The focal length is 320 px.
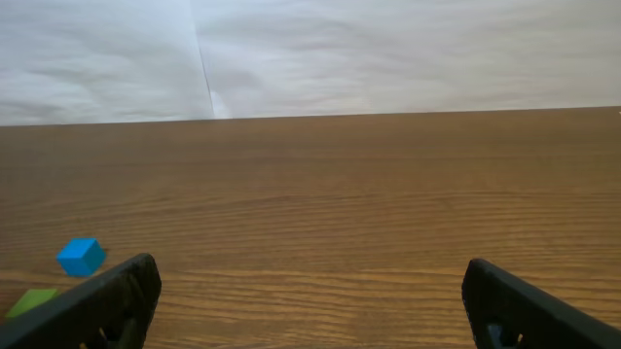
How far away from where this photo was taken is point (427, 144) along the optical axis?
1.680 feet

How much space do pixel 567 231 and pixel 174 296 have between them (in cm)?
40.8

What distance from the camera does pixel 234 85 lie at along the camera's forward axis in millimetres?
602

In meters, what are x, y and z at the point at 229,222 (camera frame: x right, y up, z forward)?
(-0.097, -0.057, 0.379)

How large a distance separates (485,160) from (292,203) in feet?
0.947

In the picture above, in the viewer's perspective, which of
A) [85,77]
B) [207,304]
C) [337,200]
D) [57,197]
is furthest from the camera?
[85,77]

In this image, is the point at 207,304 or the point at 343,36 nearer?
the point at 207,304

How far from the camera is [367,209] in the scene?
0.386 meters

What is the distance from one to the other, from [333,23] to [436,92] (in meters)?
0.227

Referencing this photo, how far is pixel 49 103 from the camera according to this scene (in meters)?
0.643

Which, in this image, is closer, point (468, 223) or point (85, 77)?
point (468, 223)

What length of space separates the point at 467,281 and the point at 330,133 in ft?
1.570

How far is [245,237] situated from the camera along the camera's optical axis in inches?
13.99

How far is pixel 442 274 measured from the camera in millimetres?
300

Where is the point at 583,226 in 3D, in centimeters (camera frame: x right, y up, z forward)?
(29.7, -5.6, 34.5)

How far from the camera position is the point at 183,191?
0.437 meters

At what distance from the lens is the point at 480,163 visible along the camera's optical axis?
18.02 inches

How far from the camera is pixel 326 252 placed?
332mm

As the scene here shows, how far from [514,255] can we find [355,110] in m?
0.383

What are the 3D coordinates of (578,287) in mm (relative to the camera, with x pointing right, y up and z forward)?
(239, -101, 282)

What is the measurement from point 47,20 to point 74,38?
0.046m

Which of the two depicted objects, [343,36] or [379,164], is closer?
[379,164]

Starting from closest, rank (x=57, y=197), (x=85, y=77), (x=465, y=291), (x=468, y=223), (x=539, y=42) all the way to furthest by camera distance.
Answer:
(x=465, y=291), (x=468, y=223), (x=57, y=197), (x=539, y=42), (x=85, y=77)
